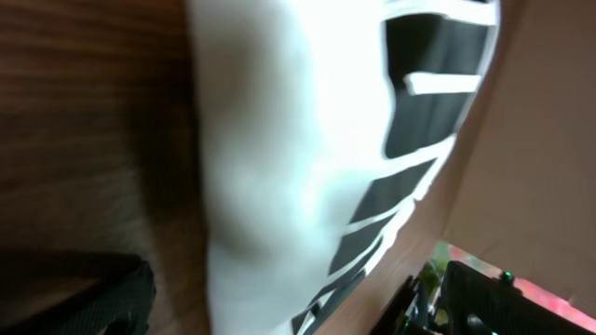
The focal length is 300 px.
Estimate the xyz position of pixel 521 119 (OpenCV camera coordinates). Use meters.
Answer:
(0.433, -0.095, 0.582)

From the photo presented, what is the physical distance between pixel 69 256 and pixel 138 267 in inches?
0.70

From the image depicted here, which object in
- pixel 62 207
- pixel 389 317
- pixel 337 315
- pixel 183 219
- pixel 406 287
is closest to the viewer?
pixel 62 207

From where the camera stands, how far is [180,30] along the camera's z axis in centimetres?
8.1

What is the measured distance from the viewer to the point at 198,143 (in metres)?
0.097

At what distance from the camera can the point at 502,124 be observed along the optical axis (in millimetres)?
603

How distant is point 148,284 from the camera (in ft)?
0.308

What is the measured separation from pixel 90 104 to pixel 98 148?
11 mm

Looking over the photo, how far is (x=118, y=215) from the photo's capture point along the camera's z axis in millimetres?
84

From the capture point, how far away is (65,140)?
2.69 inches

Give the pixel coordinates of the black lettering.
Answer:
[419, 112]

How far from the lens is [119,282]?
0.257 ft

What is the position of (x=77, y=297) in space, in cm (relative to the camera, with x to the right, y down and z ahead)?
(-5.0, 2.9, 6.8)

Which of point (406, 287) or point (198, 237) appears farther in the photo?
point (406, 287)

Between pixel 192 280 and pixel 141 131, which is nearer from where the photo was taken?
pixel 141 131

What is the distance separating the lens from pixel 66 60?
0.064 meters

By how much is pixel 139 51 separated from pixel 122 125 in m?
0.019
